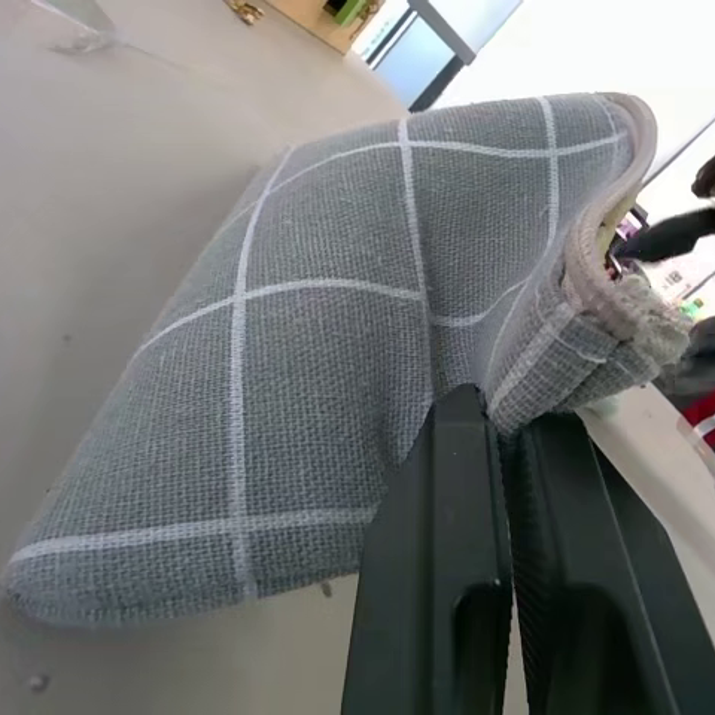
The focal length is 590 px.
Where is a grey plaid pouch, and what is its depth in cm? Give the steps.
Position in the image: (362, 373)
Endpoints: (6, 565), (655, 145)
Span in the image = √((655 - 6)² + (565 - 145)²) = 773 px
Actual span ≈ 13.2 cm
Depth = focal length × actual span / span in the image = 590 × 13.2 / 773 = 10.1 cm
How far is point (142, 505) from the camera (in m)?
0.08
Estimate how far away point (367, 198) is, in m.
0.12
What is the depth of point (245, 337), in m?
0.10
